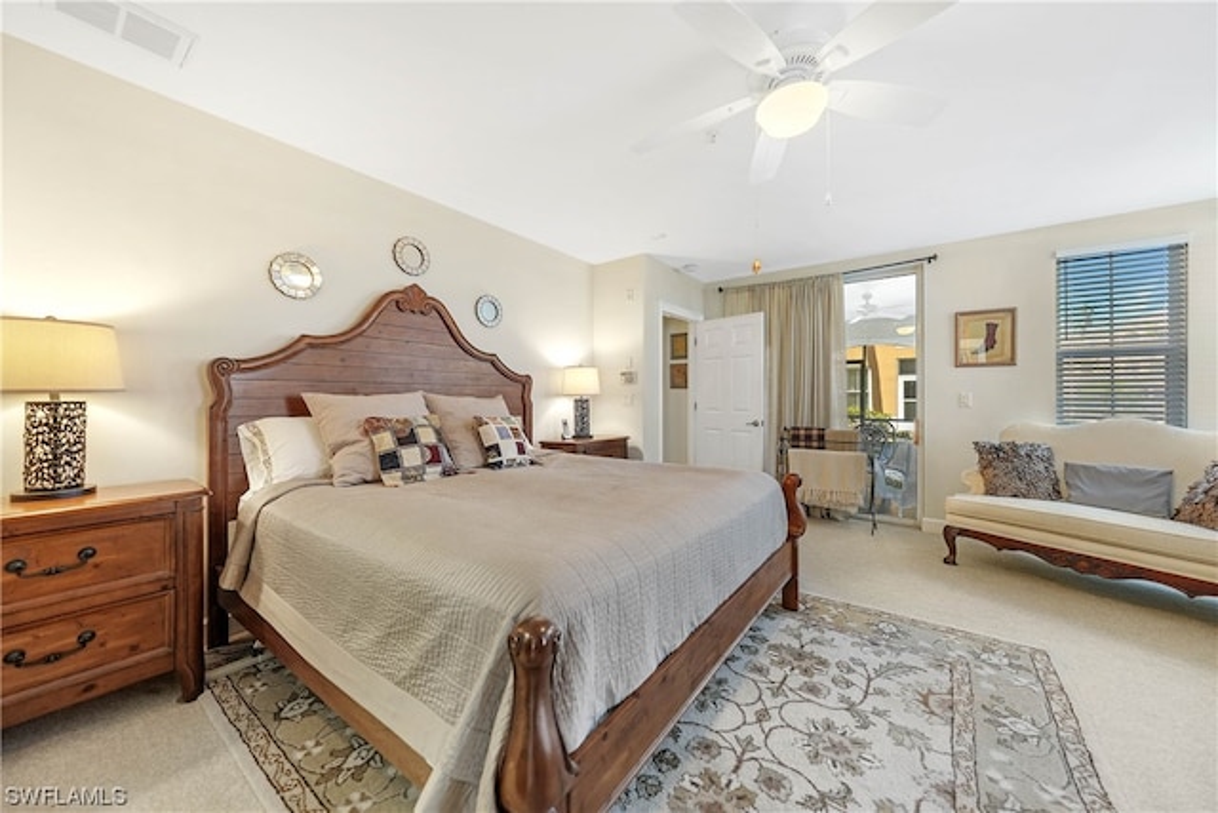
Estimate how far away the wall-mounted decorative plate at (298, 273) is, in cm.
257.0
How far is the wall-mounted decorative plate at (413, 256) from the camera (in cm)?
310.7
